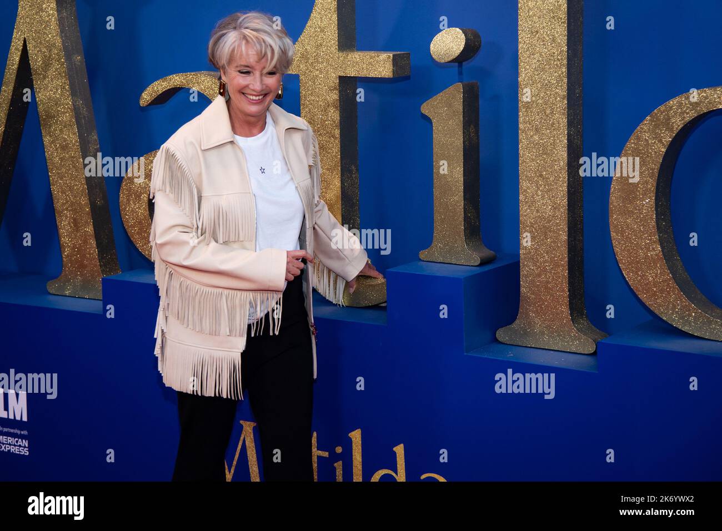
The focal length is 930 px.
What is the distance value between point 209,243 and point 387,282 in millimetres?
639

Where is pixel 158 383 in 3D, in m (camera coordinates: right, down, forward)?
(-0.69, 0.40, 3.18)

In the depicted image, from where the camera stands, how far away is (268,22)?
2.34 m

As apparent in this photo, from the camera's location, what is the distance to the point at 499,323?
111 inches

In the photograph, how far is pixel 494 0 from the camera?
284cm

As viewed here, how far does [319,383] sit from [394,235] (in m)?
0.58

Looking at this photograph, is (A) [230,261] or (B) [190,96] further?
(B) [190,96]

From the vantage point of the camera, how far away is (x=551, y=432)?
256cm

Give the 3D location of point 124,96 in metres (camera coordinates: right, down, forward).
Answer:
(-0.93, -0.67, 3.68)

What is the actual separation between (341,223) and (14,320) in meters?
1.38

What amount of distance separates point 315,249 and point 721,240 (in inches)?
44.8

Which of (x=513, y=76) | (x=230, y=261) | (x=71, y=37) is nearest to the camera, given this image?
(x=230, y=261)

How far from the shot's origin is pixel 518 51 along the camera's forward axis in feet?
8.75

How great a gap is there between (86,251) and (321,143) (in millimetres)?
1071

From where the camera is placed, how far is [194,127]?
2344mm

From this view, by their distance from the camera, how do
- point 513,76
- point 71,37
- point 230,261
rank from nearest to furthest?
point 230,261 < point 513,76 < point 71,37

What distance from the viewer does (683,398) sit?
2359 mm

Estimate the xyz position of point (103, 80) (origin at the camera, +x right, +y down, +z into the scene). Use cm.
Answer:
(-103, -74, 373)

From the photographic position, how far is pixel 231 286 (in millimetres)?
2318

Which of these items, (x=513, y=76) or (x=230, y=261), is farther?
(x=513, y=76)

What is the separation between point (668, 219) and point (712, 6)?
58 centimetres

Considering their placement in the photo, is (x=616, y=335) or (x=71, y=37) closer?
(x=616, y=335)

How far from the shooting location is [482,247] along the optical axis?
2836 millimetres
